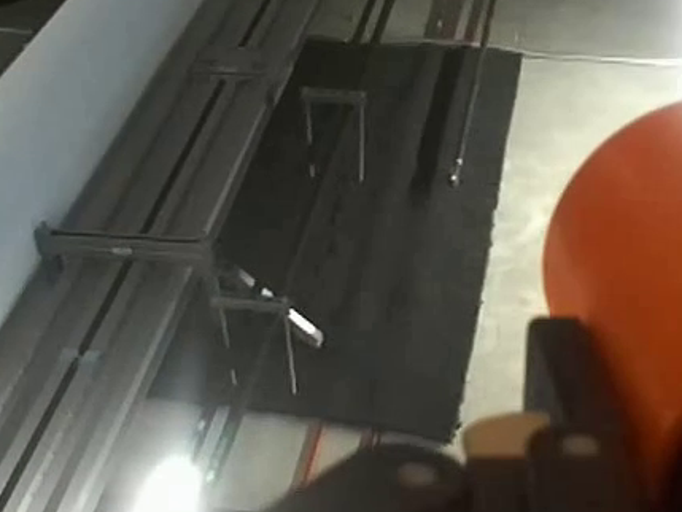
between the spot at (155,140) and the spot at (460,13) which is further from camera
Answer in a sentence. The more distant is the spot at (460,13).
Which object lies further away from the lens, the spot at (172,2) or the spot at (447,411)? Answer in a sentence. It would be the spot at (172,2).
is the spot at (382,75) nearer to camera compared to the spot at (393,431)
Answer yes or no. no
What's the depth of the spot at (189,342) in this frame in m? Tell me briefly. 3.47 metres or so.
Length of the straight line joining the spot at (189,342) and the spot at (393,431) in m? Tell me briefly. Straight line: 0.67 metres.
